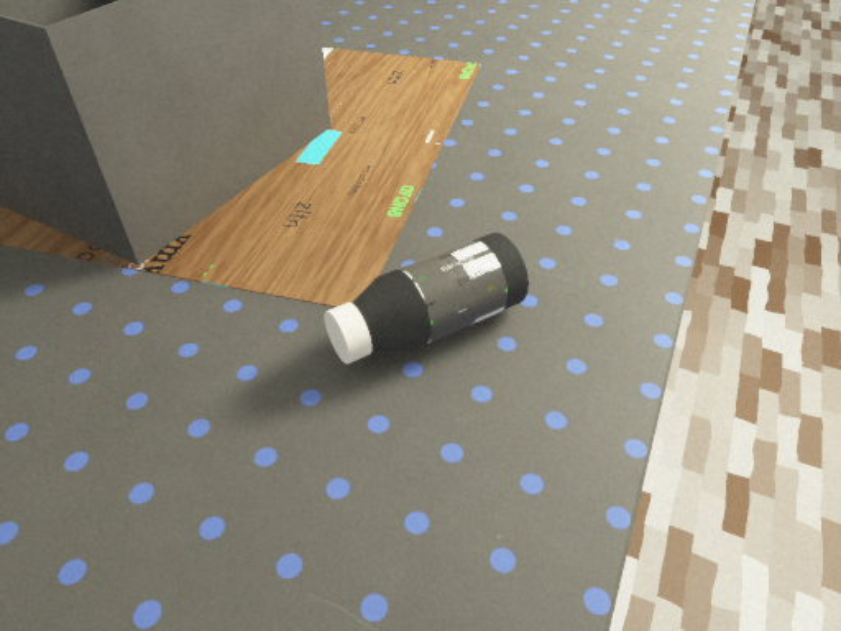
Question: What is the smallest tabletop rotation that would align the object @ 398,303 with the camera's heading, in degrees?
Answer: 58

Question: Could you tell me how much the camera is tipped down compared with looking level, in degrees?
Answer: 44

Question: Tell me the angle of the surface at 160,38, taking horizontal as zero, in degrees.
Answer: 90

